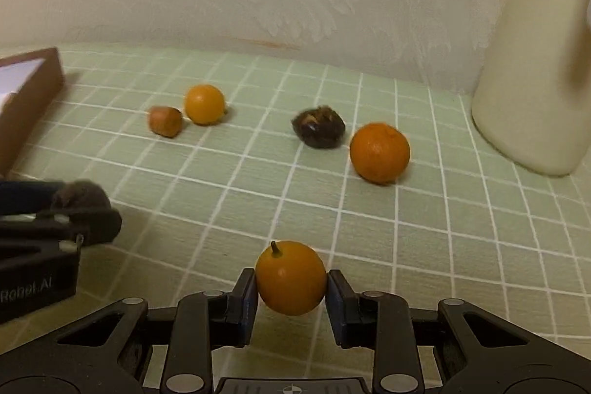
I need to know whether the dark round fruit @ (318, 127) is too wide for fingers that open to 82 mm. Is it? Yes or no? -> No.
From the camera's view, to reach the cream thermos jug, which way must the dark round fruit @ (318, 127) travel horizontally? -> Right.
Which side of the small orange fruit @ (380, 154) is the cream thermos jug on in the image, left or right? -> Right.
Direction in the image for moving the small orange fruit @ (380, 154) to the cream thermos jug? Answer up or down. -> Up.
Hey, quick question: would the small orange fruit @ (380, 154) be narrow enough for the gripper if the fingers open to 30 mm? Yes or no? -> No.
